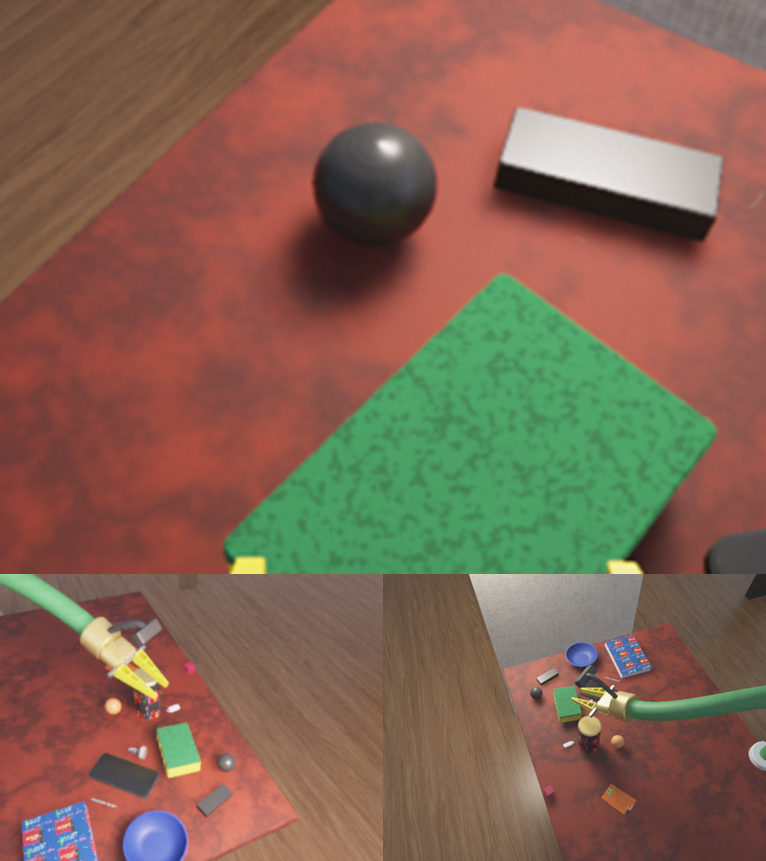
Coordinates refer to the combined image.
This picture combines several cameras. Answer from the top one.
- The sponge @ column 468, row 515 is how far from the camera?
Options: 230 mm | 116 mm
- 230 mm
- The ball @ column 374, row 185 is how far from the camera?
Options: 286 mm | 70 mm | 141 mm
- 286 mm
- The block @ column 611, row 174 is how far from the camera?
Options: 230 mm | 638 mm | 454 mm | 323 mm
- 323 mm
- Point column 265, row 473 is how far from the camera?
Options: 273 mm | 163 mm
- 273 mm
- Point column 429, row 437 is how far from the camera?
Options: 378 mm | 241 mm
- 241 mm
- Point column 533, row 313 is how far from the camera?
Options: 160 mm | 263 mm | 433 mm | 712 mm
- 263 mm
